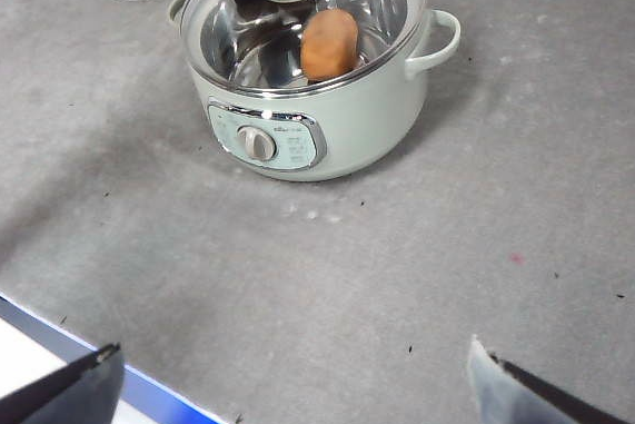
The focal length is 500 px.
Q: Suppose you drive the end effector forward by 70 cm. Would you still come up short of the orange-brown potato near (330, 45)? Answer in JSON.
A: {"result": false}
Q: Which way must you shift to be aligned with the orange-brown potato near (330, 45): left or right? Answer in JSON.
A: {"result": "right"}
